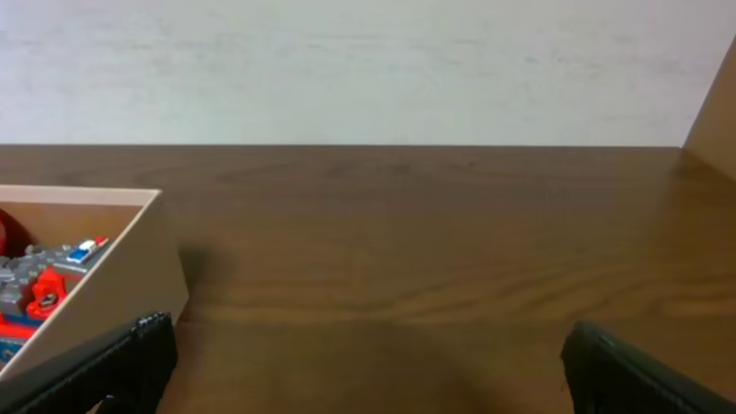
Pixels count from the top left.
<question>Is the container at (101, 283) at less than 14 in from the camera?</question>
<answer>yes</answer>
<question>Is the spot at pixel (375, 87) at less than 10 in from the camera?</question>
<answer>no</answer>
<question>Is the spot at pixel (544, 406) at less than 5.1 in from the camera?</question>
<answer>no</answer>
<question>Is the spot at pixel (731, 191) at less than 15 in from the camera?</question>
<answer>no</answer>
